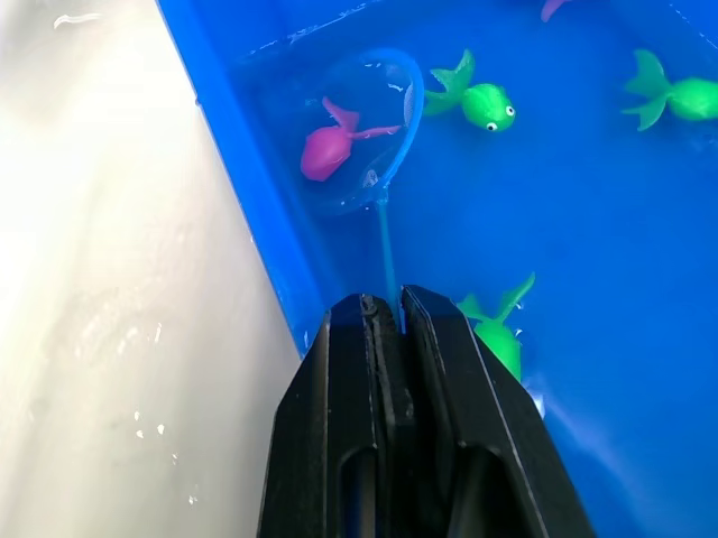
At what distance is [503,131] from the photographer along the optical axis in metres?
0.174

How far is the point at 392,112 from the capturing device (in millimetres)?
182

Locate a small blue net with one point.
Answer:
(360,133)

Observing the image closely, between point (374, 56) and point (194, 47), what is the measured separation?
0.084m

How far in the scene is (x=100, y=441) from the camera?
0.183 metres

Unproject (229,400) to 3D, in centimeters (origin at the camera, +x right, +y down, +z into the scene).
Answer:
(-5.4, 5.7, 18.1)

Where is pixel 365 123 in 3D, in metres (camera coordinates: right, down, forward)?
(0.002, -0.058, 0.182)

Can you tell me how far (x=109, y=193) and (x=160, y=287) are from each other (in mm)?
67

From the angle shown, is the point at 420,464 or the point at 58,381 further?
the point at 58,381

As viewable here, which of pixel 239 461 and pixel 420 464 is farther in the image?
pixel 239 461

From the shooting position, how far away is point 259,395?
180mm

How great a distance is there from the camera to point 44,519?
0.174 metres

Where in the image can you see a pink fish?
(327, 152)

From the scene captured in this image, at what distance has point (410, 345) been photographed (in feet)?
0.243

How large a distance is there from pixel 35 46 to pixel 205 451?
0.284m

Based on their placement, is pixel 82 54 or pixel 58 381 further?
pixel 82 54

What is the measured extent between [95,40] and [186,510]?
27.9 centimetres

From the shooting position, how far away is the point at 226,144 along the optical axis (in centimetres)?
12.3

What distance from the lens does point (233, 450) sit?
0.568 ft
